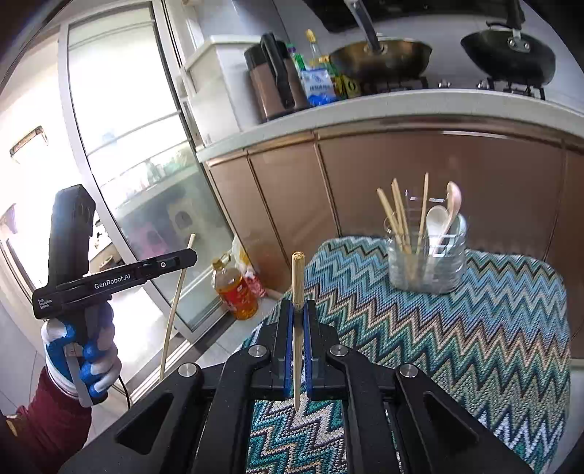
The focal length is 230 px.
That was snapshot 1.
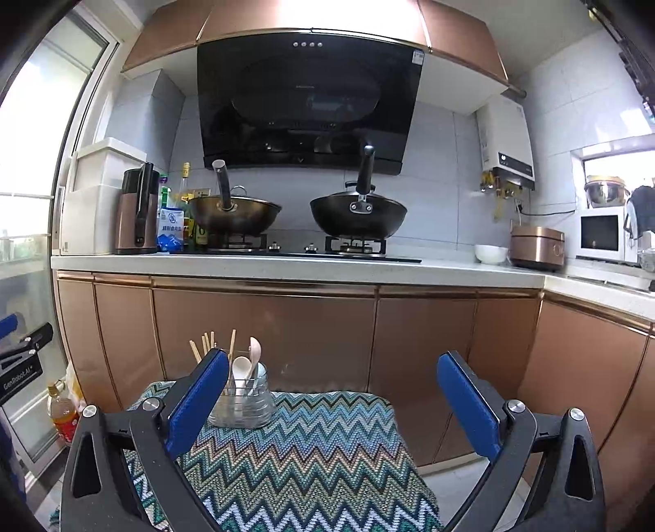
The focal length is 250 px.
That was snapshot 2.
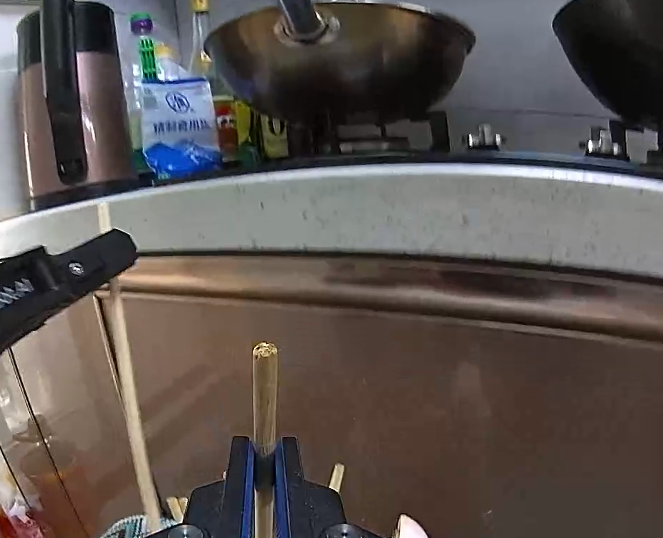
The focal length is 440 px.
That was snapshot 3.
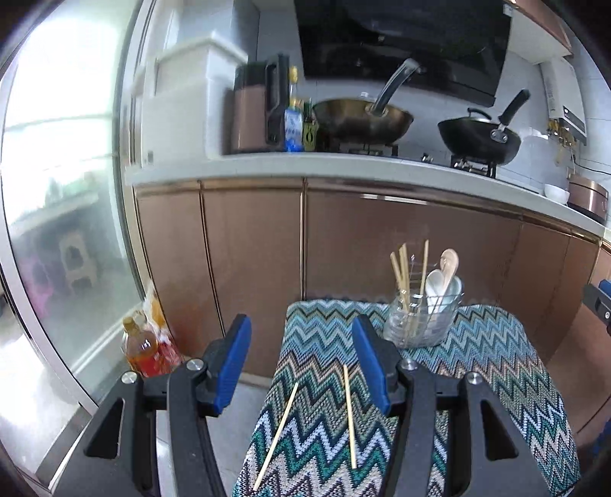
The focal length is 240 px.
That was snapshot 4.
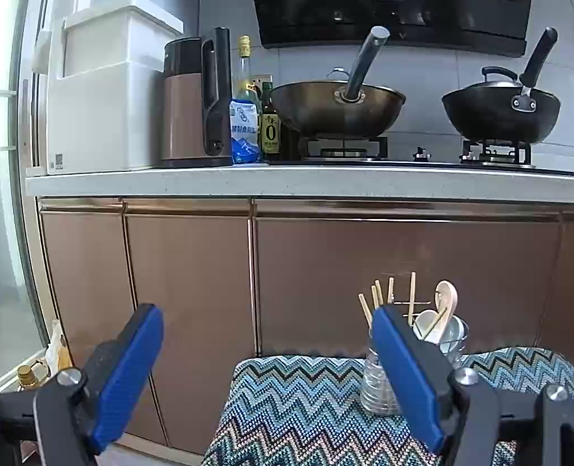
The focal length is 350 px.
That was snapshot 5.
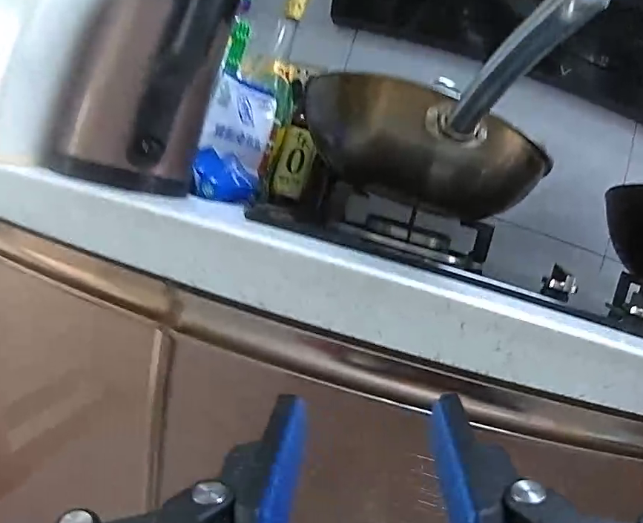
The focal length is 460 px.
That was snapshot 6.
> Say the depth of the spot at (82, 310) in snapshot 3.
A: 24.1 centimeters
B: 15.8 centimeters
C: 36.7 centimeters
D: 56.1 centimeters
C
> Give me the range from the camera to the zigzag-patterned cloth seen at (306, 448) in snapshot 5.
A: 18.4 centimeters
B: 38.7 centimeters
B
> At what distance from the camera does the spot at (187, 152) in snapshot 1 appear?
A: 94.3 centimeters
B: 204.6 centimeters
A
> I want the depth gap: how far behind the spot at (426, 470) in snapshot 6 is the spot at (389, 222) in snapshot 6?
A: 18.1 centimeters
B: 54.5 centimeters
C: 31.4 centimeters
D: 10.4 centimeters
C
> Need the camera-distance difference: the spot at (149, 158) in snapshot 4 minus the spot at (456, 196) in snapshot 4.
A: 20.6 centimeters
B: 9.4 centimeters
B
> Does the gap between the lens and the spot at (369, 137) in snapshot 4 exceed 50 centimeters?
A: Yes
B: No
A
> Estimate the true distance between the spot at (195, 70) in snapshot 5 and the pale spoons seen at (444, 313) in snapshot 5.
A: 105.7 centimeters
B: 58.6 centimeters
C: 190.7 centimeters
B
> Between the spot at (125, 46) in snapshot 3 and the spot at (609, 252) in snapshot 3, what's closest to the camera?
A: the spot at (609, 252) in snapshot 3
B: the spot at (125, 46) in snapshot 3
A
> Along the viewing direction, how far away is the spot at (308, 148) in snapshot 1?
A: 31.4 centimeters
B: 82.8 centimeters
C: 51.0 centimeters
C
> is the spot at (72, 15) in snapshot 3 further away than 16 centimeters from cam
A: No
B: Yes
B
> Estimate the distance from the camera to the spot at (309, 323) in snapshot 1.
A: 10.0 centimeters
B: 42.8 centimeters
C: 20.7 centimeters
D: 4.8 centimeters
A
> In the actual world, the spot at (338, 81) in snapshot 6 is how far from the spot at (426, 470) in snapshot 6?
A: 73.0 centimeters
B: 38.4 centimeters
B
